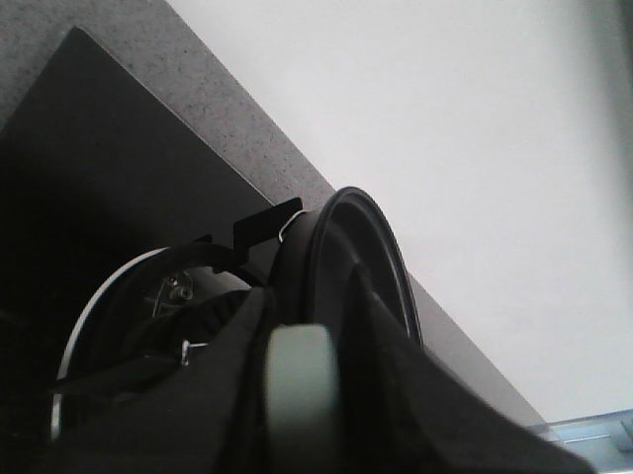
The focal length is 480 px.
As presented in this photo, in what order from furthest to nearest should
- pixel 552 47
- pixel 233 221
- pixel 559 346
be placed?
pixel 559 346 > pixel 552 47 > pixel 233 221

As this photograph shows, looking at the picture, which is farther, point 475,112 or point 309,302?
point 475,112

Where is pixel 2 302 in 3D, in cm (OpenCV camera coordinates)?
(-12.0, 3.4, 18.7)

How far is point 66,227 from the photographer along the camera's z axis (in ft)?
0.73

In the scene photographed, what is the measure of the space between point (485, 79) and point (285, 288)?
1.063 feet

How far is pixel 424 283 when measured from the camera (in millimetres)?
665

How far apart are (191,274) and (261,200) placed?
0.383 feet

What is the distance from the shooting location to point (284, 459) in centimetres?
8.3

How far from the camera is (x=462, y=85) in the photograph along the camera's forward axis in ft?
1.35

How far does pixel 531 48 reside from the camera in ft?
1.26

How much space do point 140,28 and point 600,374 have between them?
3.081ft

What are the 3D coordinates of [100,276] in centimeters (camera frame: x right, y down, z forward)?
(-10.2, 2.9, 23.0)

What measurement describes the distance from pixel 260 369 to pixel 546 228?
0.54 meters

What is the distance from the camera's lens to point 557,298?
0.68 meters

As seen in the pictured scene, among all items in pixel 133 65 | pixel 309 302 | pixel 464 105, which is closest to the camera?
pixel 309 302

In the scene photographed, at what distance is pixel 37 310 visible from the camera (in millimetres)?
198

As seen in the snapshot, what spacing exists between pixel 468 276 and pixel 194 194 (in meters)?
0.45

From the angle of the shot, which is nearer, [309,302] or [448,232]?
[309,302]

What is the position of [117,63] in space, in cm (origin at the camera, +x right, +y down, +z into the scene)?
(-12.0, -9.1, 29.4)

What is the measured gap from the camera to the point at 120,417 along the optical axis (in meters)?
0.06

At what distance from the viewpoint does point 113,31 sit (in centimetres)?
30.3

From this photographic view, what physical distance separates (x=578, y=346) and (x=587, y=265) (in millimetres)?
249

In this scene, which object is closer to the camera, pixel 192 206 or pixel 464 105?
pixel 192 206
